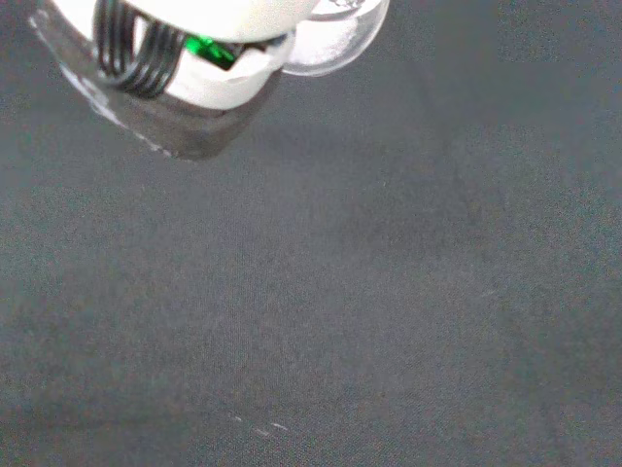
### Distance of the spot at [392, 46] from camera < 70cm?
yes

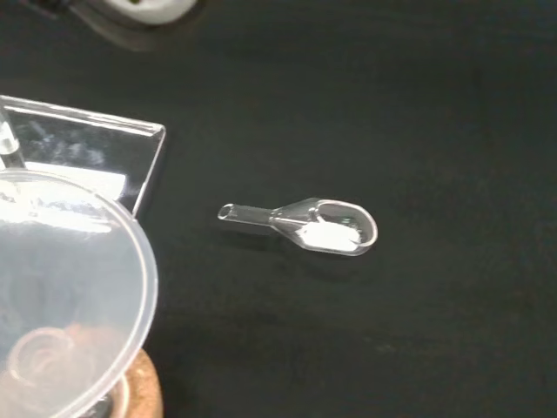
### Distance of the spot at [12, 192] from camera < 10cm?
no

